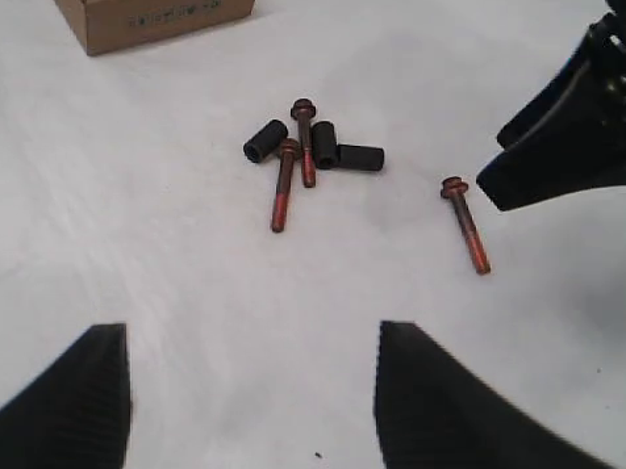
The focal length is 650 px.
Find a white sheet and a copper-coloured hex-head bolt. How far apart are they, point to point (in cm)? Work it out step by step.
White sheet: at (26, 192), depth ≈ 42.2 cm
Copper-coloured hex-head bolt: at (453, 187), depth ≈ 45.9 cm
Gap across the image ≈ 28.8 cm
Depth gap = 45.9 − 42.2 = 3.7 cm
Straight-line distance = √(gap across the image² + depth gap²) = √(28.8² + 3.7²) = 29.0 cm
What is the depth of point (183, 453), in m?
0.345
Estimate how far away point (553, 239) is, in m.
0.462
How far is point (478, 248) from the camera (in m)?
0.437
